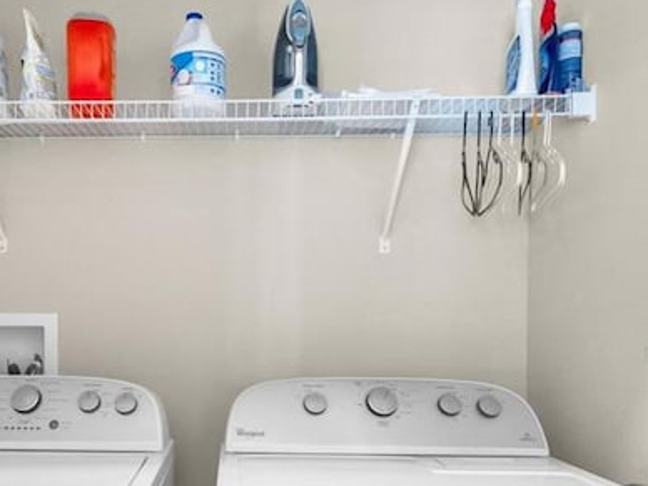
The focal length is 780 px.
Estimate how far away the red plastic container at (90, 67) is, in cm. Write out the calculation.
Endpoints: (90, 15), (90, 119)
Real span ≈ 24.3 cm
Span in the image = 119 - 15 = 104 px
Distance = focal length · real span / span in the image = 780 · 24.3 / 104 = 182.2 cm
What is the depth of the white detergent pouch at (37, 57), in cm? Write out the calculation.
Endpoints: (28, 10), (28, 117)
Real span ≈ 24.4 cm
Span in the image = 117 - 10 = 107 px
Distance = focal length · real span / span in the image = 780 · 24.4 / 107 = 177.9 cm
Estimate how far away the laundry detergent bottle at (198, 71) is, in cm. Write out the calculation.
Endpoints: (196, 11), (200, 117)
Real span ≈ 23.8 cm
Span in the image = √((200 - 196)² + (117 - 11)²) = 106 px
Distance = focal length · real span / span in the image = 780 · 23.8 / 106 = 175.1 cm
